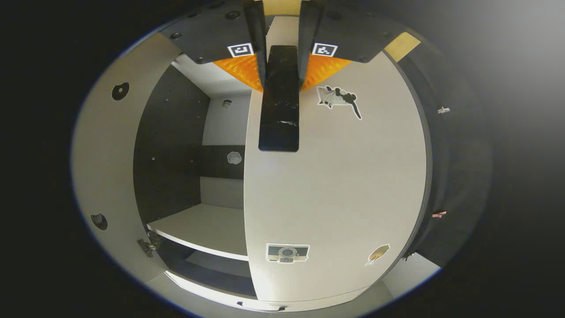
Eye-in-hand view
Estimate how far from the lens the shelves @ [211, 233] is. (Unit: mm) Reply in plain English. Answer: In this image, the depth of the shelves @ [211, 233] is roughly 237mm.
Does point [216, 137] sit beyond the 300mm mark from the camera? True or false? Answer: True
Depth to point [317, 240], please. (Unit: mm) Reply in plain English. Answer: Measured from the camera, point [317, 240] is 133mm away.
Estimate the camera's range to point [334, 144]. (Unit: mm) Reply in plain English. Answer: The z-distance from the camera to point [334, 144] is 141mm.
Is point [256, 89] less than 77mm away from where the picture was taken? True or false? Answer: False
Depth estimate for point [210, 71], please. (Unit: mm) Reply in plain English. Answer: The camera is separated from point [210, 71] by 279mm.
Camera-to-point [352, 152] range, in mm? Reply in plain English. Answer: The camera is separated from point [352, 152] by 140mm.
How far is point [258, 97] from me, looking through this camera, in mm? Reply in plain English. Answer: The depth of point [258, 97] is 144mm.
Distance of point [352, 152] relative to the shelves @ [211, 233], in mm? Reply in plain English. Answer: In the real scene, the shelves @ [211, 233] and point [352, 152] are separated by 319mm, point to point.
